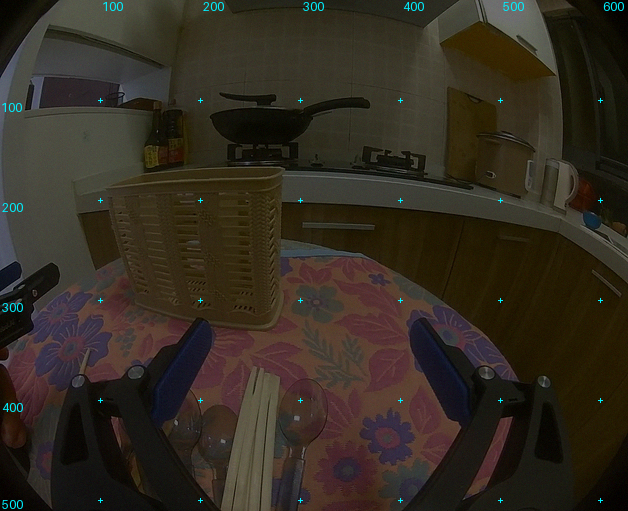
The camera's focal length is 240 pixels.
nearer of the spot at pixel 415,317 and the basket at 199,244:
the basket at 199,244
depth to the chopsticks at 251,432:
0.126 m
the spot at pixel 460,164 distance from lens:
0.919 m
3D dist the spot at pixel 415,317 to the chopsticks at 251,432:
0.210 m
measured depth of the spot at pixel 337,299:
0.280 m
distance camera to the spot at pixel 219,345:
0.204 m
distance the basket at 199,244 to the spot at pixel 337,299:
0.166 m
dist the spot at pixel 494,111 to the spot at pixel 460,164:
0.418 m
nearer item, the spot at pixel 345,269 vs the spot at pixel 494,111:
the spot at pixel 345,269
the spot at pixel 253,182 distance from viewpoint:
0.166 m
